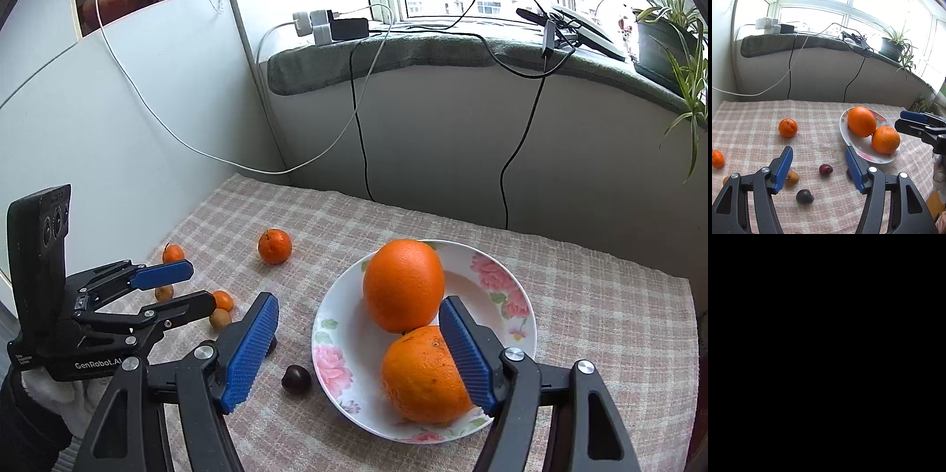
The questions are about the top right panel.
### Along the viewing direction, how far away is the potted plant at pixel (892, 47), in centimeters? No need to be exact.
Its depth is about 45cm.

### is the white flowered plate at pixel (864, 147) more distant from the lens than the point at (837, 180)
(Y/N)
Y

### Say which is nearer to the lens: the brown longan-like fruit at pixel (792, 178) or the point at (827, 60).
The brown longan-like fruit at pixel (792, 178), by the look of it.

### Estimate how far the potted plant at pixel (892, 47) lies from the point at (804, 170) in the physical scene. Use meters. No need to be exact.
Around 0.68m.

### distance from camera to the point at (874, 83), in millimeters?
That's 509mm.

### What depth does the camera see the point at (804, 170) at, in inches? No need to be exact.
It's roughly 7in from the lens.

